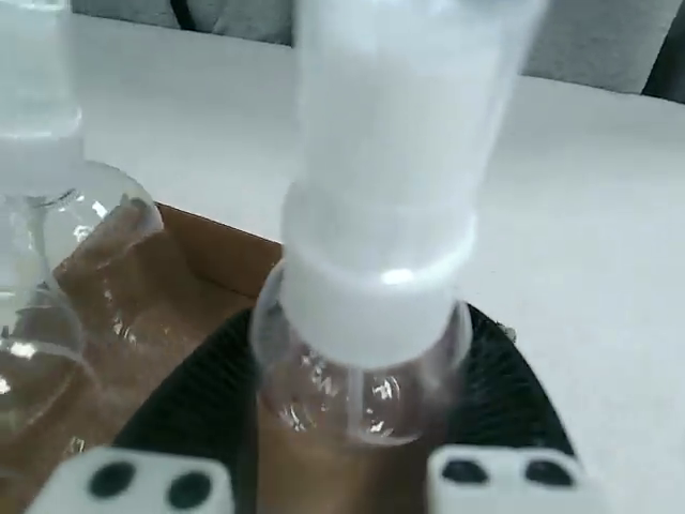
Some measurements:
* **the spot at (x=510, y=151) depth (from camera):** 304 mm
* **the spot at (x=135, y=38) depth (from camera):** 383 mm
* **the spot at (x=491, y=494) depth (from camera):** 71 mm
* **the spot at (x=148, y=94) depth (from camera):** 344 mm
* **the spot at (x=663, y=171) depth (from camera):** 296 mm
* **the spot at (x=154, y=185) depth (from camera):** 290 mm
